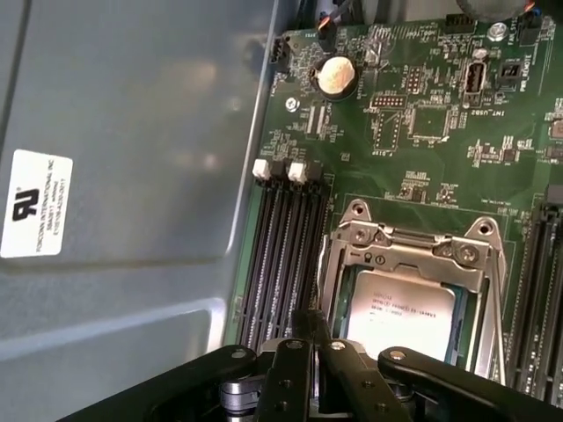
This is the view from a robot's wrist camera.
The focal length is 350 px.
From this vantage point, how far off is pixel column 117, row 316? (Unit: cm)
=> 13.2
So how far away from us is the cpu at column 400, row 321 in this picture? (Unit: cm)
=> 15.2
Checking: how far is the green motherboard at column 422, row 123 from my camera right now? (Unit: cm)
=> 16.2
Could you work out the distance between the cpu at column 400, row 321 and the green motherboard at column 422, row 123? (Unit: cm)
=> 9.1
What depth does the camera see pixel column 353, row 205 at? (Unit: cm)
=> 17.1
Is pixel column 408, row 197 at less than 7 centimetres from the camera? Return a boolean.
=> false
